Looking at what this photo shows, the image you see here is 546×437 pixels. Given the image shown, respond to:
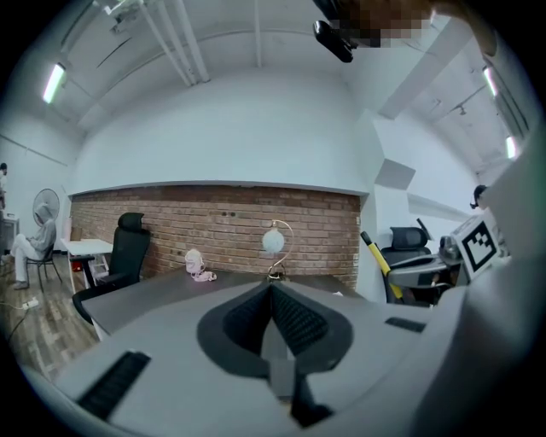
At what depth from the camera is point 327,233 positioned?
3.168 ft

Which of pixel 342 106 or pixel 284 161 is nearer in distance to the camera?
pixel 284 161

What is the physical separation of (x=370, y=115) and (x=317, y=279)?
137.3 centimetres

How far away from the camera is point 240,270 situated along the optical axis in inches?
36.13

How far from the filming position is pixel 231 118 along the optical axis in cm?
91.9

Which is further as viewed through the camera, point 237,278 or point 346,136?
point 346,136

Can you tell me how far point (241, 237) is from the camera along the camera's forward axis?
0.947 metres

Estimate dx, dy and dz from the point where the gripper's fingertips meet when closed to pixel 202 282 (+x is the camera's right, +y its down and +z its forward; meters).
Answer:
(-0.418, 0.321, 0.543)

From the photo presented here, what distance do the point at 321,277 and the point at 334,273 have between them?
0.154m

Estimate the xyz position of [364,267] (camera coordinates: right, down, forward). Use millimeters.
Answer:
(735, 397, 865)

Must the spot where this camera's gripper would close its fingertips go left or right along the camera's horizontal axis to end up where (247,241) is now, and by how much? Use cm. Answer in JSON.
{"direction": "left", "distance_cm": 19.5}

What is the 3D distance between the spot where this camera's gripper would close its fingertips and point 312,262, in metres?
0.925

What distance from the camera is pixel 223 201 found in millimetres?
976

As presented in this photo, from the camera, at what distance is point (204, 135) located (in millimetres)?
895

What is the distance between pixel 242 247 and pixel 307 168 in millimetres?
757

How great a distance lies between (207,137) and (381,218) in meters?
1.503

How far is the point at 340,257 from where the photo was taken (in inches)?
37.20

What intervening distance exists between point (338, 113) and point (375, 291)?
1.573 m

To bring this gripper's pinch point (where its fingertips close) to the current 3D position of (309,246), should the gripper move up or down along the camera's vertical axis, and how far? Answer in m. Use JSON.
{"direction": "down", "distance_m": 0.162}

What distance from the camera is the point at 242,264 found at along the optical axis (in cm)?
92.4

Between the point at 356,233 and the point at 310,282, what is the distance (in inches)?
22.52

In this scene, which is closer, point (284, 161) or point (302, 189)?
point (284, 161)

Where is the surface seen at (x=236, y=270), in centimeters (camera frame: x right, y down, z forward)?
(-27.3, 39.5, 91.7)

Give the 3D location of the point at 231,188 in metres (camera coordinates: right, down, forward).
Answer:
(-0.330, -0.241, 0.989)

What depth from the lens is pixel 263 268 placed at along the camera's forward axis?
0.924 meters
